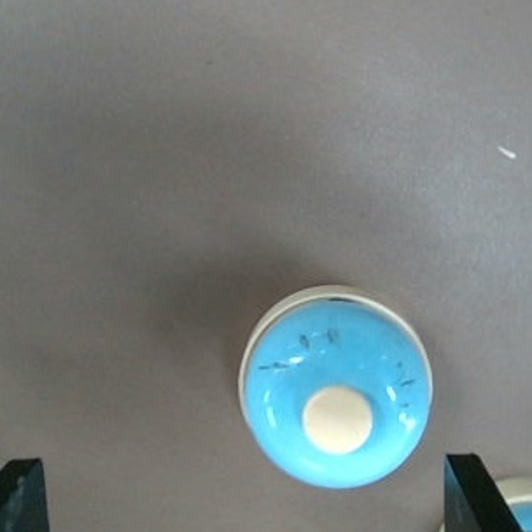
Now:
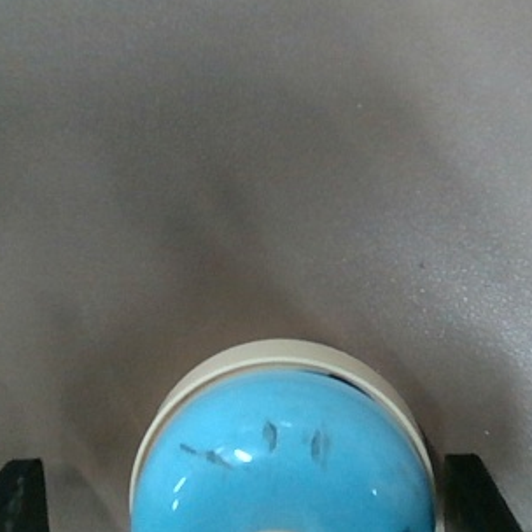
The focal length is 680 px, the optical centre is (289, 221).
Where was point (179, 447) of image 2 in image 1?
[259, 368]
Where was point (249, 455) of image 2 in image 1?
[298, 358]
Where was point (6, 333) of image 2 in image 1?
[136, 352]
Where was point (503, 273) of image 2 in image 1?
[413, 201]
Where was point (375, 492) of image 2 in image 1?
[374, 350]
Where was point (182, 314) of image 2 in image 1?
[234, 300]
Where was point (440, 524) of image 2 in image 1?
[438, 365]
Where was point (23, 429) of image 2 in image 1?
[168, 405]
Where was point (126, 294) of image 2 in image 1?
[197, 301]
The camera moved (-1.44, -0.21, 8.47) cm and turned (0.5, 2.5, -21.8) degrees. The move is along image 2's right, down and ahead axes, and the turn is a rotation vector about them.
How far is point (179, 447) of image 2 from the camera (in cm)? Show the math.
In image 1: (259, 368)
Lens distortion: small
With the camera's turn undone = (259, 368) rotated by (-0.5, -2.5, 21.8) degrees = (176, 347)
Disparity in y = 347 − 447 = -100 px
Pixels from centre = 347 − 221 = 126 px
Depth = (focal length × move down − pixels from centre × move ahead) / disparity = (680 × (-0.21) − 126 × 8.47) / (-100) = (-142.8 − 1067.22) / (-100) = -1210.02 / (-100) = 12.1 cm
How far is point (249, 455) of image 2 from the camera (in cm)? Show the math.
In image 1: (298, 358)
Lens distortion: small
With the camera's turn undone = (298, 358) rotated by (-0.5, -2.5, 21.8) degrees = (216, 352)
Disparity in y = 352 − 455 = -103 px
Pixels from centre = 352 − 221 = 131 px
Depth = (focal length × move down − pixels from centre × move ahead) / disparity = (680 × (-0.21) − 131 × 8.47) / (-103) = (-142.8 − 1109.57) / (-103) = -1252.37 / (-103) = 12.2 cm
